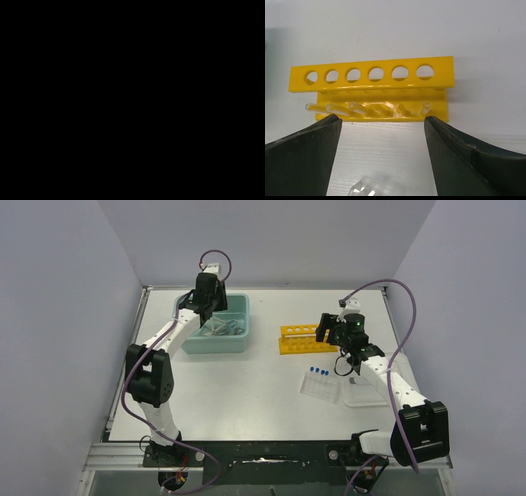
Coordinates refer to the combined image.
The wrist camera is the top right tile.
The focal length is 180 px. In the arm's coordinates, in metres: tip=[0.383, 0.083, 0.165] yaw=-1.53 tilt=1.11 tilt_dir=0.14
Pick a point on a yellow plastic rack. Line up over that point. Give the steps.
Yellow plastic rack: at (365, 84)
Going straight down, the gripper lands at: (400, 128)
Error right in the image ≈ -0.036 m
Error up in the image ≈ 0.052 m
Image right, in the arm's axes = (cos(yaw), sin(yaw)) = (cos(-1.53), sin(-1.53)) = (0.041, -0.999)
Image up, in the arm's axes = (-sin(yaw), cos(yaw)) = (0.999, 0.041)
Move = error right · image right + error up · image up = -0.036 · (0.041, -0.999) + 0.052 · (0.999, 0.041) = (0.050, 0.038) m
Goal = tip + move = (0.383, 0.083) + (0.050, 0.038) = (0.433, 0.121) m
Distance to move = √(0.050² + 0.038²) = 0.063 m
Lined up before the move (within 0.02 m)? 0.063 ≥ 0.02, so no
